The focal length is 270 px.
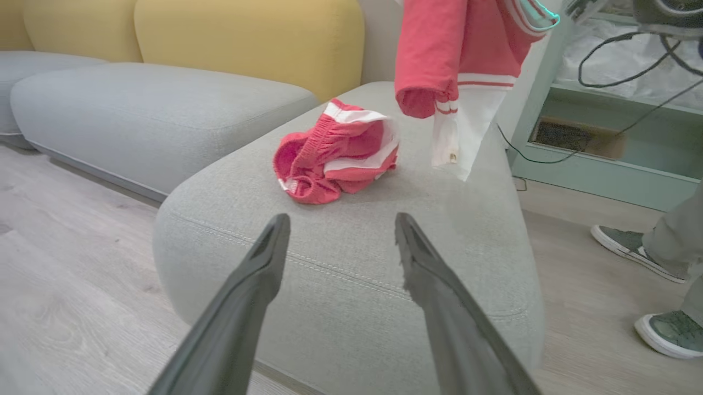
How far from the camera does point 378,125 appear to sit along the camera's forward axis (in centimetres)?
33.2

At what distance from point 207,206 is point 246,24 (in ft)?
3.364

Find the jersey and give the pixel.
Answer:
(451, 49)

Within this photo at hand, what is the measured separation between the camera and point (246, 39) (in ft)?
3.702

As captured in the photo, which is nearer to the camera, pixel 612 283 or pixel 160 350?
pixel 160 350

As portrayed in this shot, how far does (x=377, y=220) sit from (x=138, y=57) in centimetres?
180.7

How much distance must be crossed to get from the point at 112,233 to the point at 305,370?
2.593 ft

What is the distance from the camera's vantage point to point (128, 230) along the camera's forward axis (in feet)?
2.674

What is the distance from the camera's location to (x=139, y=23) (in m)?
1.339

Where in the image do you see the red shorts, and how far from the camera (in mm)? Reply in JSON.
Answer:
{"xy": [335, 156], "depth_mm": 351}

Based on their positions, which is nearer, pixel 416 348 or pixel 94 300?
pixel 416 348

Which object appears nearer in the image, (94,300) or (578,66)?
(94,300)

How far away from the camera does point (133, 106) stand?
0.756 meters

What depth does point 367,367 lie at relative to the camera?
320mm

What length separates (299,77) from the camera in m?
1.106

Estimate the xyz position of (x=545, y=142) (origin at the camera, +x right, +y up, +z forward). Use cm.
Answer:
(91.9, 21.6, 123.7)

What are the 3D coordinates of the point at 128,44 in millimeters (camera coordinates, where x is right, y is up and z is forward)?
(-1197, 783, 1401)

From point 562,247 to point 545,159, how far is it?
53.1cm

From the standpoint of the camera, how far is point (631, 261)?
830 millimetres
